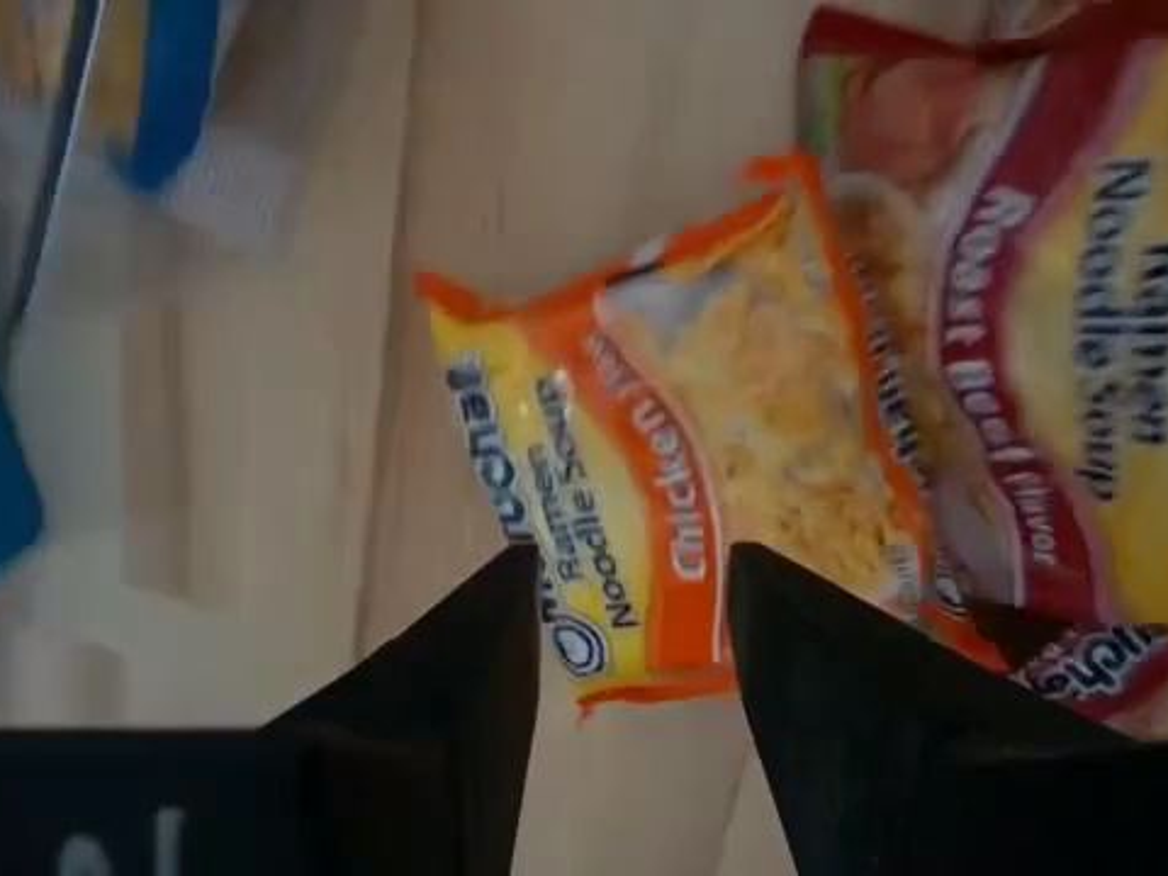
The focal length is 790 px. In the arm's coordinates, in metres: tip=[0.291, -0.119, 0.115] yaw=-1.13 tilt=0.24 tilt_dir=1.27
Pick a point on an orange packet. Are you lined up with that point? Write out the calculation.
Orange packet: at (658, 456)
Where the gripper would land: (674, 476)
Error right in the picture ≈ -0.003 m
Error up in the picture ≈ 0.005 m
Picture right, in the arm's axes = (cos(yaw), sin(yaw)) = (cos(-1.13), sin(-1.13)) = (0.427, -0.904)
Picture up, in the arm's axes = (-sin(yaw), cos(yaw)) = (0.904, 0.427)
Move = error right × picture right + error up × picture up = -0.003 × (0.427, -0.904) + 0.005 × (0.904, 0.427) = (0.003, 0.005) m
Target = tip + move = (0.291, -0.119) + (0.003, 0.005) = (0.294, -0.114) m
Length of the move = √(0.003² + 0.005²) = 0.006 m
Lined up (within 0.02 m)? 0.006 < 0.02, so yes
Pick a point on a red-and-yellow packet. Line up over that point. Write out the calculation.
Red-and-yellow packet: at (1105, 366)
Where the gripper would land: (674, 476)
Error right in the picture ≈ 0.082 m
Error up in the picture ≈ 0.026 m
Picture right, in the arm's axes = (cos(yaw), sin(yaw)) = (cos(-1.13), sin(-1.13)) = (0.427, -0.904)
Picture up, in the arm's axes = (-sin(yaw), cos(yaw)) = (0.904, 0.427)
Move = error right × picture right + error up × picture up = 0.082 × (0.427, -0.904) + 0.026 × (0.904, 0.427) = (0.059, -0.063) m
Target = tip + move = (0.291, -0.119) + (0.059, -0.063) = (0.350, -0.182) m
Length of the move = √(0.059² + (-0.063)²) = 0.086 m
Lined up to begin with (within 0.02 m)? 0.086 ≥ 0.02, so no
